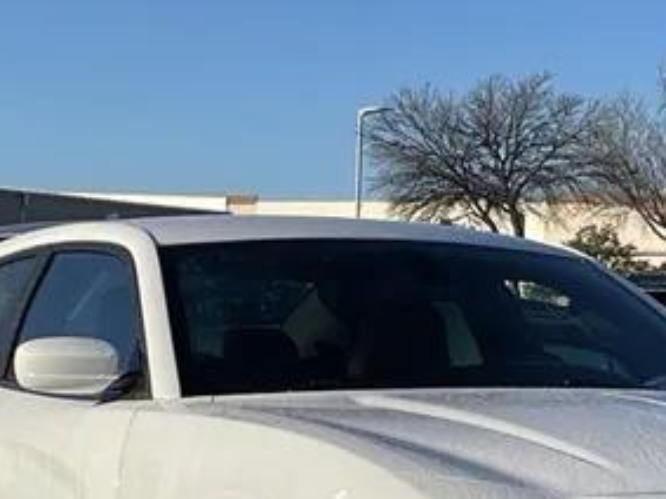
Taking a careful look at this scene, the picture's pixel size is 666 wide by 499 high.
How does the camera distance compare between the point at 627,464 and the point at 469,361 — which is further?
the point at 469,361

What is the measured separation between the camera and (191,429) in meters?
4.97

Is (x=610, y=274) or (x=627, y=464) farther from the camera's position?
(x=610, y=274)

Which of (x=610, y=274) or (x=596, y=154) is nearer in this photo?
(x=610, y=274)

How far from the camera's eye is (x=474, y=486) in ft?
14.0

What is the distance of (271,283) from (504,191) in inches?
1568

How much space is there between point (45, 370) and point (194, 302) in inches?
17.9

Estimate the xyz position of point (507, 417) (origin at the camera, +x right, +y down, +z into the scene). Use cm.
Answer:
(41, 39, 487)

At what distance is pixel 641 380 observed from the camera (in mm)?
5692

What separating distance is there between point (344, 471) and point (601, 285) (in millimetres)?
1964

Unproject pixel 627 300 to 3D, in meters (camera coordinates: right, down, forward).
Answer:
(0.87, 0.15, 6.15)

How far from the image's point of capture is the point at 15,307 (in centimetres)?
625

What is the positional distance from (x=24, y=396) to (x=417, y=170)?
4035 centimetres

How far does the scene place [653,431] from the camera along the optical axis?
4758 mm

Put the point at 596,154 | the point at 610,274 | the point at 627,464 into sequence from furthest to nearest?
1. the point at 596,154
2. the point at 610,274
3. the point at 627,464

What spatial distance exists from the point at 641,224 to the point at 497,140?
5.92m

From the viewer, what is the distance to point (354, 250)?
587cm

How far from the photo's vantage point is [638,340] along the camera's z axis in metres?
5.92

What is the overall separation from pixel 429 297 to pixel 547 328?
0.35 meters

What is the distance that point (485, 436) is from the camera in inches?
183

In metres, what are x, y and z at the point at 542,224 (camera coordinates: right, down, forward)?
(5.02, -0.60, 49.94)

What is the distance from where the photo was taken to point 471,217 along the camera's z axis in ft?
150

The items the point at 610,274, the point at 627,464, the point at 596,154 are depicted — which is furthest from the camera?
the point at 596,154
